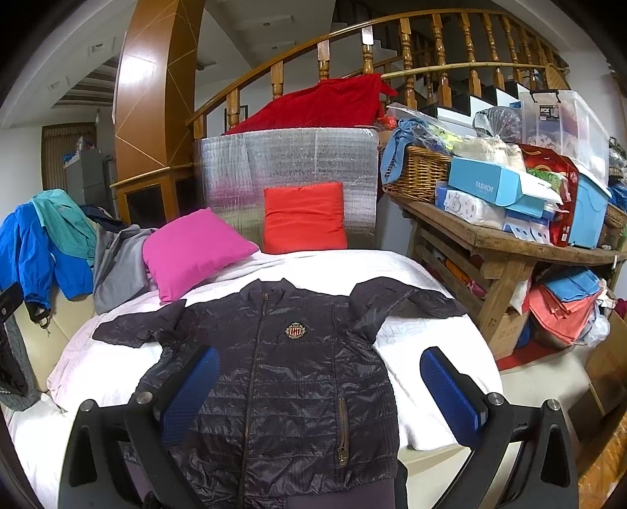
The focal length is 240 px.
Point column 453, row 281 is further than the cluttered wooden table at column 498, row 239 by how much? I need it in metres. 0.508
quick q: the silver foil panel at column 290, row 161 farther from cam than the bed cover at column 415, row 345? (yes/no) Yes
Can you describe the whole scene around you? A dark zip-up jacket is spread out on a white-covered surface in front of my two gripper jaws, with a pink cushion and a red one behind it. On the right, a wooden table is piled with boxes, a wicker basket and bags, while clothes are heaped on the left. A curved staircase with wooden railings rises in the background.
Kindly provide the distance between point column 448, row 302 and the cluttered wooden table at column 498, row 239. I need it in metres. 0.240
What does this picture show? It shows a dark jacket laid out on a white cover in a cluttered room, with a pair of black and blue grippers reaching in from the bottom.
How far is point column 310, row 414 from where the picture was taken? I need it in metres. 0.385
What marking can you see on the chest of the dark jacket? There is a small round emblem in a gold or reddish tone on the chest.
